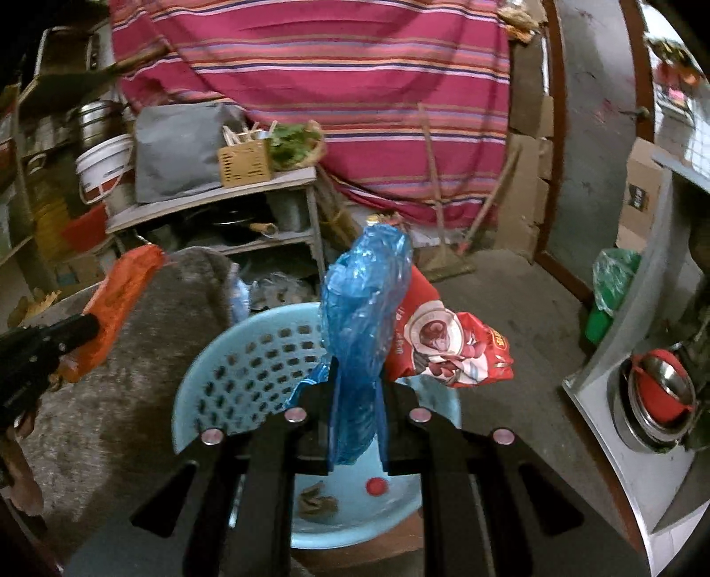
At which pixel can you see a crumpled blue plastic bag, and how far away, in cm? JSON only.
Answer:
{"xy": [364, 319], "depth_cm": 9.3}

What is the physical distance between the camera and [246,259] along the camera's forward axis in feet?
3.329

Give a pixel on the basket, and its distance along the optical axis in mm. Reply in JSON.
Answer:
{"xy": [248, 377], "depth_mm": 296}

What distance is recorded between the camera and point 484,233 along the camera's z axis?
1.366m

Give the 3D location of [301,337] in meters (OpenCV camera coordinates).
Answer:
(-0.065, 0.055, 0.319)

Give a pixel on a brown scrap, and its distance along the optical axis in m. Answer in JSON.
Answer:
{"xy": [317, 501], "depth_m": 0.283}

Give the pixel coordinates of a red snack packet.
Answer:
(448,350)

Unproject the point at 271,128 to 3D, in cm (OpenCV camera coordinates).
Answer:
(-25.4, -49.0, 68.9)

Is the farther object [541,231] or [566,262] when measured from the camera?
[541,231]

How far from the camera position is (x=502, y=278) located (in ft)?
3.968

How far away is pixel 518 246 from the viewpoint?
53.61 inches

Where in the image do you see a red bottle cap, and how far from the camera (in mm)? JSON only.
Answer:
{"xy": [376, 486], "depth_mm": 316}

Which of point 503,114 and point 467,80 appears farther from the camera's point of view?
point 503,114

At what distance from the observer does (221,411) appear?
9.85 inches

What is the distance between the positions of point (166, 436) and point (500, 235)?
1.640 meters

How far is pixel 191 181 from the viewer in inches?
28.32

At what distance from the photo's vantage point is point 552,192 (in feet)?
3.444

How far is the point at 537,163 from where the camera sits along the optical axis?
1.087m

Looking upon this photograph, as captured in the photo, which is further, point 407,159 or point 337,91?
point 407,159

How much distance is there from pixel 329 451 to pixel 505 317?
3.674ft

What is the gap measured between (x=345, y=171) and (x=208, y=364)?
104.6 cm

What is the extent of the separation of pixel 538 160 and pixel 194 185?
156.2cm
